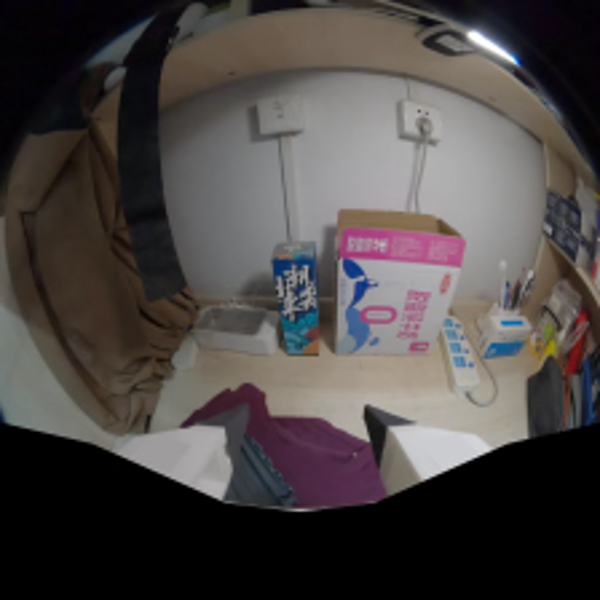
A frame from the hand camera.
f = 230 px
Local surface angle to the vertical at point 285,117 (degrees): 0
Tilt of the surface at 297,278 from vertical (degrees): 1
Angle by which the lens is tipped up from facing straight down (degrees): 54
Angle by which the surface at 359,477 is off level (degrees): 1
